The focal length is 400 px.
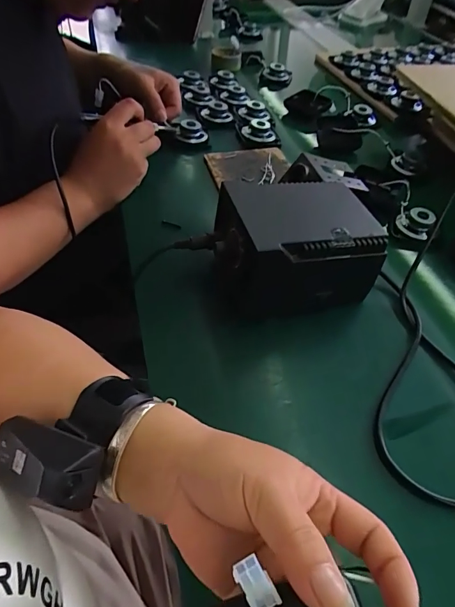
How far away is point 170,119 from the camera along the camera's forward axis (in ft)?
2.187

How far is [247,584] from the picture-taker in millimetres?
159

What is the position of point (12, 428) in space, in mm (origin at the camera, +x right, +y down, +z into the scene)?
(-124, 72, 233)

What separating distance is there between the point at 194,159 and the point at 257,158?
0.101m

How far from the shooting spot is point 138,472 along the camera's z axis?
226 mm

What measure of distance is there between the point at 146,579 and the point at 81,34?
2511 mm

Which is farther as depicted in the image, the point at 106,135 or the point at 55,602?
the point at 106,135

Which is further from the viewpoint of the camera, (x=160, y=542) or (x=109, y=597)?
(x=160, y=542)

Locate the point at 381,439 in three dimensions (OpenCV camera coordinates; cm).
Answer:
(12.5, 11.1, 32.8)

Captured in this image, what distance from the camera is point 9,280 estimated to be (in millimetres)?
441

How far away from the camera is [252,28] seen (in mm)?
986

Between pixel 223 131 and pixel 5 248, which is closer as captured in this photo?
pixel 5 248

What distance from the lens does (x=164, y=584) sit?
1.358 ft

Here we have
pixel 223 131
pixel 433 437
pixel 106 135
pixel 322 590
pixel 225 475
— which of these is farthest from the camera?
pixel 223 131

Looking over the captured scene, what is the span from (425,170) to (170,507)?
59.8 cm

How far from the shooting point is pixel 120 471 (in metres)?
0.229

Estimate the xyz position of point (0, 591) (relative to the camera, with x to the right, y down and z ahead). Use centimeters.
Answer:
(-10.0, 12.7, 17.9)

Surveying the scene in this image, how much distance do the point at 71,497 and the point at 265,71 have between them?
0.893 metres

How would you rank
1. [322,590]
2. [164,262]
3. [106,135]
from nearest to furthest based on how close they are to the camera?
[322,590], [164,262], [106,135]

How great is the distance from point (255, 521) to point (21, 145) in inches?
18.80

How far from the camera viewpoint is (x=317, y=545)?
6.63 inches

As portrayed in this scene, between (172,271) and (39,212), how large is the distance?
6.69 inches

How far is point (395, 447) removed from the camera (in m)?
0.324
